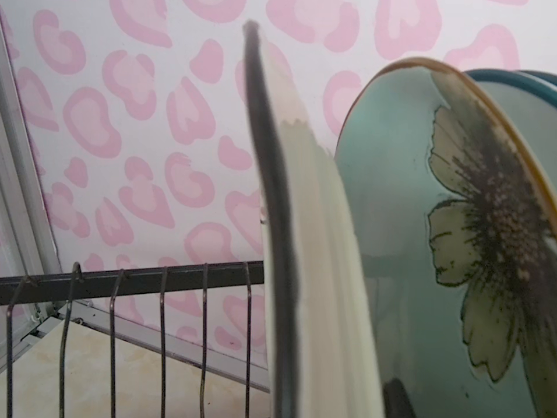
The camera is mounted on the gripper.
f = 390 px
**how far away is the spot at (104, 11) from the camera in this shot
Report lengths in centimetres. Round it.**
around 38 cm

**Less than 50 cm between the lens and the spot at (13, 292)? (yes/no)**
yes

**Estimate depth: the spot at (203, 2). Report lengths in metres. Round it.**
around 0.34 m

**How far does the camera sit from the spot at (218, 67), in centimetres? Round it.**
around 36 cm

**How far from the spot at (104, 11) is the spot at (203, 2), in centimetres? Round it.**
around 10 cm

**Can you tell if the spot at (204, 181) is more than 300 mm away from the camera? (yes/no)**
yes

